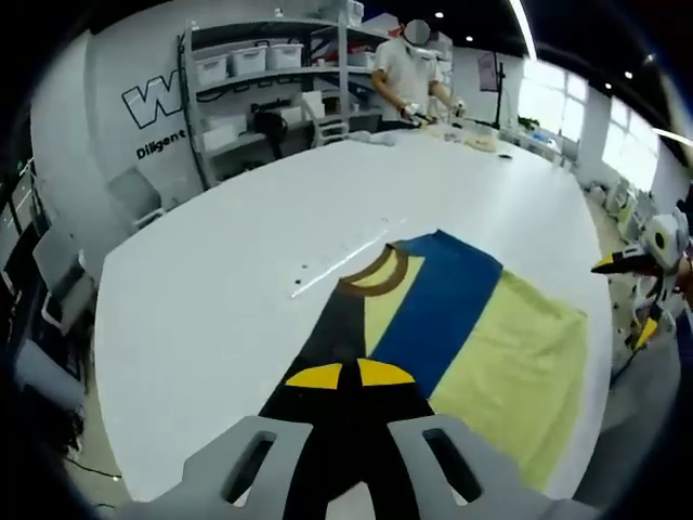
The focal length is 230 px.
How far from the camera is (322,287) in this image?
35.7cm

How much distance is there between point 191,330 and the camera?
0.954ft

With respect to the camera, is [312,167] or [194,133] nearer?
[312,167]

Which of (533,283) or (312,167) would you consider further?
(312,167)

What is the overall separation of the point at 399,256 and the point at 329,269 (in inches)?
4.82

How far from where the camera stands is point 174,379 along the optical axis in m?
0.226

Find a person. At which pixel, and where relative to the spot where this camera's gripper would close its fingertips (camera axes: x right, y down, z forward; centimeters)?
[409, 76], offset (37.4, -120.6, 95.0)

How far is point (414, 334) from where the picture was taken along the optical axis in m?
0.284

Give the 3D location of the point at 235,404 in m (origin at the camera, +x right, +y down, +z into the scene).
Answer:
(-0.143, 0.180, 0.217)

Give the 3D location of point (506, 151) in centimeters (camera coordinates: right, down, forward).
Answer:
(98.2, -68.6, 108.9)

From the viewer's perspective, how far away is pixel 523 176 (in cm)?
76.8

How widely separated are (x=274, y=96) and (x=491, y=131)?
7.450ft

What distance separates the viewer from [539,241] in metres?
0.430

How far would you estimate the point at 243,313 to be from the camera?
320mm

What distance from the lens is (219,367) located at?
252 mm

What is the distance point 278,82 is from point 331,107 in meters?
0.728

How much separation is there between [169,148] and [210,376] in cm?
233.4

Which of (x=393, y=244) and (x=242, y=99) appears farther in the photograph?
(x=242, y=99)
